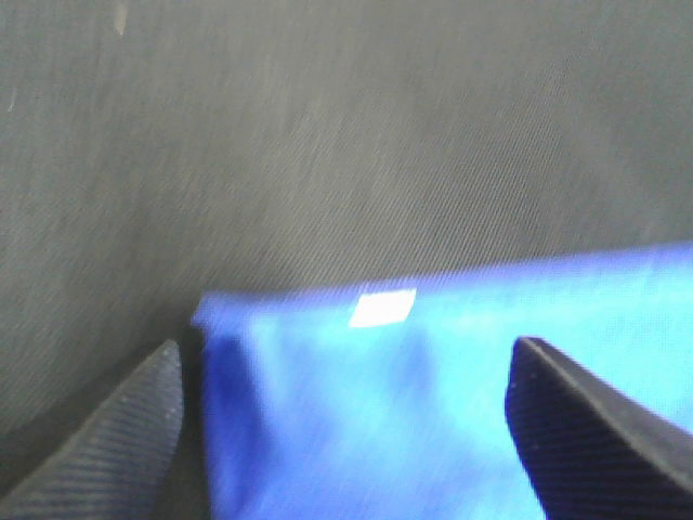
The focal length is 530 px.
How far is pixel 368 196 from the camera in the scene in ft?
0.819

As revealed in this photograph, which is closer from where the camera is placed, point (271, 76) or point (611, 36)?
point (271, 76)

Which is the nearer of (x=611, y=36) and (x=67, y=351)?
(x=67, y=351)

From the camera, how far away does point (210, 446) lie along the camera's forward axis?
18.4 cm

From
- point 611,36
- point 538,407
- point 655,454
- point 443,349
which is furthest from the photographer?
point 611,36

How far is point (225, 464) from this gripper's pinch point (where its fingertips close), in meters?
0.087

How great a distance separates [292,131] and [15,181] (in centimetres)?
11.6

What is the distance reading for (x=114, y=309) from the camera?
19.6 centimetres

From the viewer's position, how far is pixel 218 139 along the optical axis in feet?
0.789

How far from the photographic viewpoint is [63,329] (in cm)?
18.8

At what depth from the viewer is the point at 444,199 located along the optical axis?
0.262 m

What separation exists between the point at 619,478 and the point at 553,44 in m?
0.323

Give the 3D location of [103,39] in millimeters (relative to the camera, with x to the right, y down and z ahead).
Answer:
(-111, -90, 248)

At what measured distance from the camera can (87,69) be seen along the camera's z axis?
0.780 ft

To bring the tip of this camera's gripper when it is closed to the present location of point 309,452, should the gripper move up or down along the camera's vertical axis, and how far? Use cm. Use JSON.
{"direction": "down", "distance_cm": 4.5}

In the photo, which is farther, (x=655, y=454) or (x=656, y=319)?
(x=656, y=319)

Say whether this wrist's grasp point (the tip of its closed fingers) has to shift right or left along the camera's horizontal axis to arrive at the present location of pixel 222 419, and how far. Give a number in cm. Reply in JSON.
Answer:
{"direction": "left", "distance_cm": 4.3}

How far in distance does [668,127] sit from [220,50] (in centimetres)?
27.6

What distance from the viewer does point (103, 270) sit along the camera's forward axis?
7.91 inches

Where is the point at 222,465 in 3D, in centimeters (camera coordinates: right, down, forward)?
(-4.1, 7.7, 18.2)

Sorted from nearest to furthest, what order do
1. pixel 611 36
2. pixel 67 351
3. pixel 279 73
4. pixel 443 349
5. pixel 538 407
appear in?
pixel 538 407, pixel 67 351, pixel 443 349, pixel 279 73, pixel 611 36

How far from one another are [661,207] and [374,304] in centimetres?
18.9

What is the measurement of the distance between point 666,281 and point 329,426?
196 mm

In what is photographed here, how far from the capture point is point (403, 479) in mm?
197

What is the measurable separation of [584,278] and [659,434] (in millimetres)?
198

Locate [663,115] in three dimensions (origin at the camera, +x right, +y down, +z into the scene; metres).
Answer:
(0.203, -0.077, 0.344)

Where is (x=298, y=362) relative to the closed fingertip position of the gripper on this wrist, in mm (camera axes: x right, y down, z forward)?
(-18, 17, 84)
